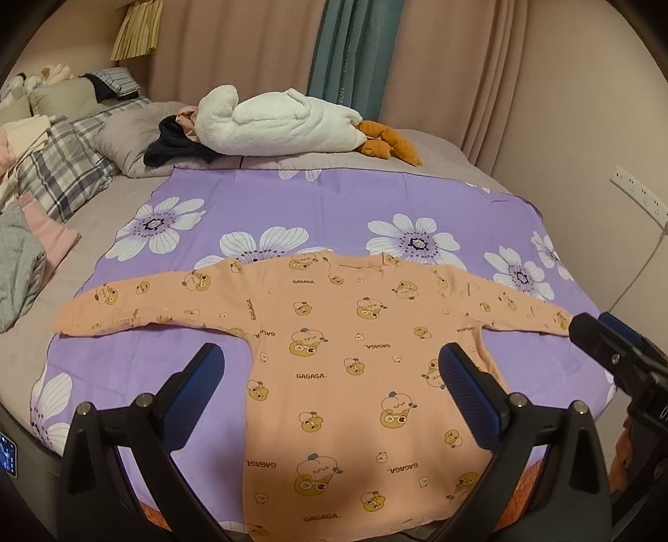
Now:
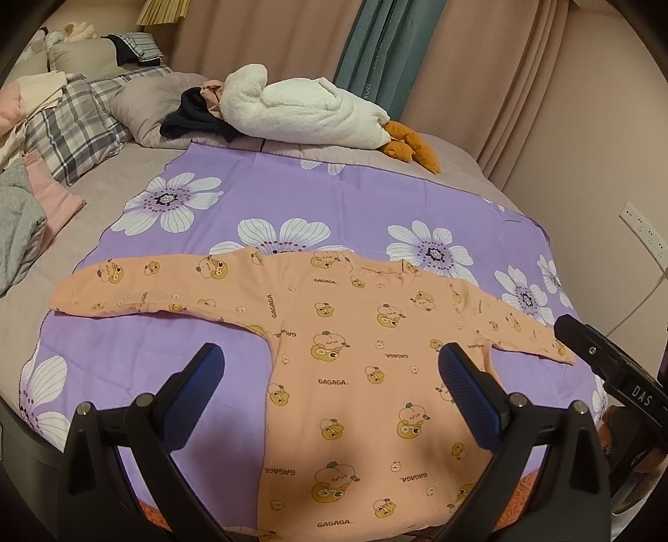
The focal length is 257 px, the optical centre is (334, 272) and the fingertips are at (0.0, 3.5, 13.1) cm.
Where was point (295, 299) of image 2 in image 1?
[274, 301]
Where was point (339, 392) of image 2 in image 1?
[317, 385]
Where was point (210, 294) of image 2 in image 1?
[195, 304]
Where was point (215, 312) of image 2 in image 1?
[199, 320]
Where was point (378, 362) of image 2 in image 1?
[357, 354]
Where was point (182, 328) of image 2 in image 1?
[170, 337]
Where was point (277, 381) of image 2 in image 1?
[256, 377]
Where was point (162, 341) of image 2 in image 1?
[153, 350]
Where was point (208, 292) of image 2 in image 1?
[193, 303]
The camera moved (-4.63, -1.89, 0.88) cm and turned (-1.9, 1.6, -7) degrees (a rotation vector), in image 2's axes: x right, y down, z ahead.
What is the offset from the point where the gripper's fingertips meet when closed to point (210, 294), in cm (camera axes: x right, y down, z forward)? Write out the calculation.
Match in image 1: (195, 304)
Lens distortion: too large to triangulate
Estimated depth ≈ 31.5 cm
Right of the camera ≈ -16.7 cm
Down from the camera ≈ 2.9 cm
From the fingertips = (right, down, depth) - fingertips = (-16.7, 2.9, 31.5) - (0.0, 3.5, 13.1) = (-16.7, -0.6, 18.4) cm
Would the fingertips close on that exact spot? no
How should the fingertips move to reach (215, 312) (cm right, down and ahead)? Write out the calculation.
Match in image 1: (199, 320)
Lens distortion: too large to triangulate
Estimated depth ≈ 28.7 cm
Right of the camera ≈ -14.5 cm
Down from the camera ≈ 4.8 cm
From the fingertips = (right, down, depth) - fingertips = (-14.5, 4.8, 28.7) - (0.0, 3.5, 13.1) = (-14.5, 1.3, 15.6) cm
Would the fingertips close on that exact spot? no
